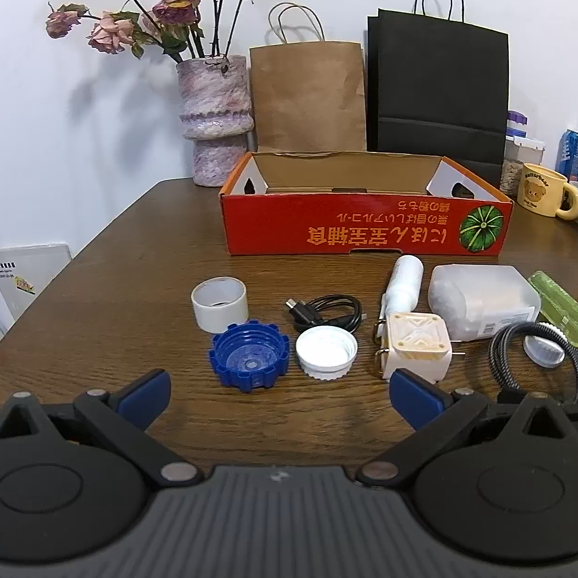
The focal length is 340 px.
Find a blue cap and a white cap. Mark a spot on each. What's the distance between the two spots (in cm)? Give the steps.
Blue cap: at (249, 360), depth ≈ 22.4 cm
White cap: at (325, 351), depth ≈ 22.3 cm
Gap in the image plane ≈ 5.1 cm
Depth gap = 22.4 − 22.3 = 0.1 cm
Distance = √(gap in the image plane² + depth gap²) = √(5.1² + 0.1²) = 5.1 cm
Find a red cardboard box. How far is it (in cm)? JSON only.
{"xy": [368, 228], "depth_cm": 34.6}
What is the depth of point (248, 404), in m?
0.21
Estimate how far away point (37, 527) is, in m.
0.03
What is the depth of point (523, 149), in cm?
49.9
